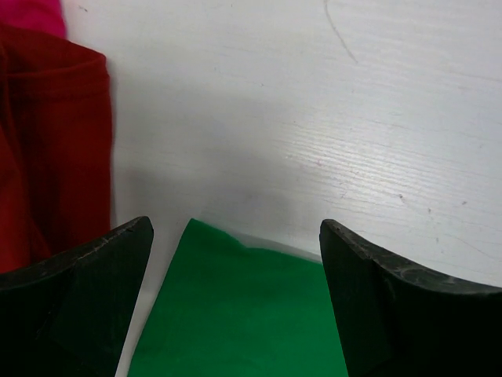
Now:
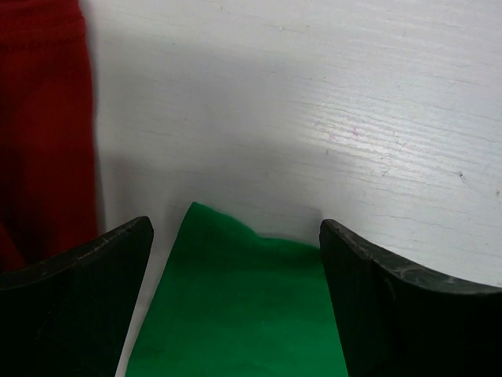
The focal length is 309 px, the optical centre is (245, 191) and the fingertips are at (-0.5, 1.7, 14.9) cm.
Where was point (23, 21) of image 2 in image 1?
[65, 80]
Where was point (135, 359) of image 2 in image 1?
[137, 355]
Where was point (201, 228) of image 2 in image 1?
[198, 240]
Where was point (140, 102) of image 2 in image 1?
[150, 139]
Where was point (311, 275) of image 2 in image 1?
[290, 279]
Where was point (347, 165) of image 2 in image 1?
[314, 189]
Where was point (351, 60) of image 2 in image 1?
[314, 109]
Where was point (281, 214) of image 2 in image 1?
[264, 229]
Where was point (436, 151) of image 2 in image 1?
[381, 178]
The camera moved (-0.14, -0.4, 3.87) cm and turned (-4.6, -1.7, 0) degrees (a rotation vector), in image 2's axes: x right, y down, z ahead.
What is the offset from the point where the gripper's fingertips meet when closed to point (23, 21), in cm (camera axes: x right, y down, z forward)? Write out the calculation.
In image 1: (65, 80)
Lens distortion: small
Corrected for the turn = (65, 80) rotated by (4.6, 1.7, 0) degrees = (71, 53)
Shift in x = 71 - 23 = 48 px
Pixels from centre = 71 - 245 = -174 px
Depth = (focal length × move right - pixels from centre × move ahead) / shift = (309 × (-0.14) - (-174) × 3.87) / 48 = (-43.26 - (-673.38)) / 48 = 630.12 / 48 = 13.1 cm
Right of the camera = (x - centre x) × depth / focal length = (23 - 245) × 13.1 / 309 = -9.4 cm
Down from the camera = (y - centre y) × depth / focal length = (21 - 191) × 13.1 / 309 = -7.2 cm
From the fingertips = (right, down, depth) - fingertips = (-9.4, -7.2, 13.1) - (-0.5, 1.7, 14.9) = (-8.9, -8.9, -1.8) cm
Between the fingers? no
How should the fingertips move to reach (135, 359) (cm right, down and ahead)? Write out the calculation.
In image 1: (137, 355)
Lens distortion: small
Corrected for the turn = (137, 355) rotated by (4.6, 1.7, 0) degrees = (151, 323)
Shift in y = 323 - 359 = -36 px
Pixels from centre = 323 - 191 = 132 px
Depth = (focal length × move down - pixels from centre × move ahead) / shift = (309 × (-0.4) - 132 × 3.87) / (-36) = (-123.6 - 510.84) / (-36) = -634.44 / (-36) = 17.6 cm
Right of the camera = (x - centre x) × depth / focal length = (135 - 245) × 17.6 / 309 = -6.3 cm
Down from the camera = (y - centre y) × depth / focal length = (359 - 191) × 17.6 / 309 = 9.6 cm
From the fingertips = (right, down, depth) - fingertips = (-6.3, 9.6, 17.6) - (-0.5, 1.7, 14.9) = (-5.8, 7.9, 2.7) cm
Between the fingers? no
